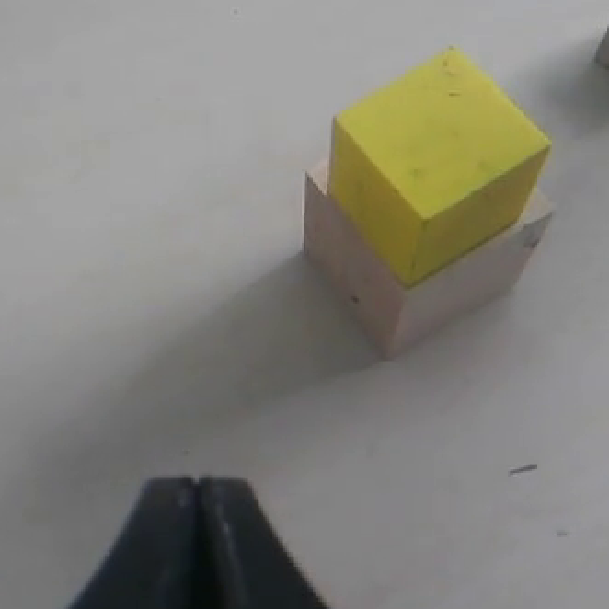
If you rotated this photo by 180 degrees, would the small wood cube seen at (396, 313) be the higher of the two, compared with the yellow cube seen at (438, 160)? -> Yes.
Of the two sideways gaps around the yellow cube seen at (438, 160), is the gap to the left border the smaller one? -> No.
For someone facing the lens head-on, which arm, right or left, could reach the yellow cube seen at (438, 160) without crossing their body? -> Left.
